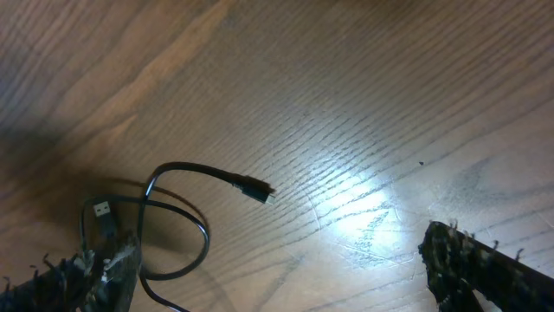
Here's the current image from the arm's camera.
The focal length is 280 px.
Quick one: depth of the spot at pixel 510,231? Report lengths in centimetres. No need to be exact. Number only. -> 21
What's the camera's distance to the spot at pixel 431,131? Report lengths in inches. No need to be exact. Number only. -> 7
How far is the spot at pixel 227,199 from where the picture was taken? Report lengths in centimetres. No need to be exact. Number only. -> 24
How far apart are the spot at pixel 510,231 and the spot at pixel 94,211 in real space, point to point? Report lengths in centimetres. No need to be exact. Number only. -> 36
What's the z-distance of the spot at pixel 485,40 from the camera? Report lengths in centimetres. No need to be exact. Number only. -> 17
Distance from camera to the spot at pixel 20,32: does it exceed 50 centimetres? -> no
